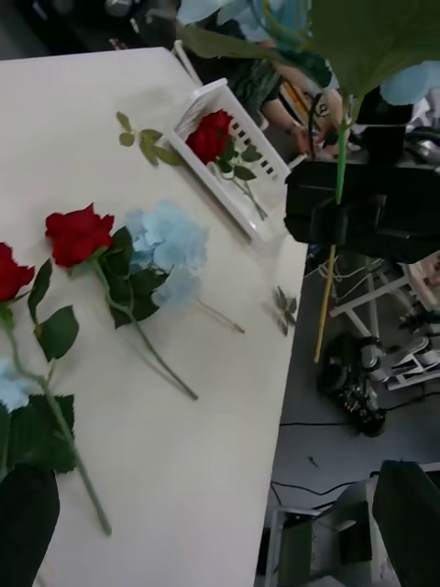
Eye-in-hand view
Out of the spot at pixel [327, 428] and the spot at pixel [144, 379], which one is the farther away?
The spot at pixel [327, 428]

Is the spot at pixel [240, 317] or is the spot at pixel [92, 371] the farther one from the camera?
The spot at pixel [240, 317]

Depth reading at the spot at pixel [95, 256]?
44.1 cm

